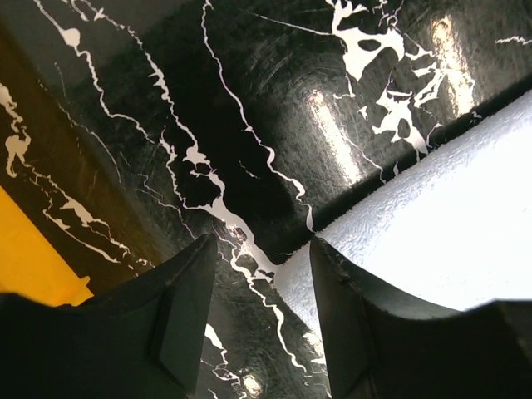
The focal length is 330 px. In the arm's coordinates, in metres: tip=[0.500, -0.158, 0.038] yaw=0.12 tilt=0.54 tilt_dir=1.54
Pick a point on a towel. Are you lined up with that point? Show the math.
Towel: pixel (444, 232)
Where the gripper would land: (259, 224)
Gap right in the picture ≈ 0.096 m
Gap up in the picture ≈ -0.001 m
Picture right, in the arm's axes = (cos(yaw), sin(yaw)) = (cos(0.12), sin(0.12)) = (0.993, 0.120)
Picture up, in the arm's axes = (-sin(yaw), cos(yaw)) = (-0.120, 0.993)
Move = gap right × picture right + gap up × picture up = 0.096 × (0.993, 0.120) + (-0.001) × (-0.120, 0.993) = (0.095, 0.011) m
New position = tip + move = (0.500, -0.158) + (0.095, 0.011) = (0.595, -0.147) m
Distance to move = √(0.095² + 0.011²) = 0.096 m
Lined up (within 0.02 m)? 0.096 ≥ 0.02, so no
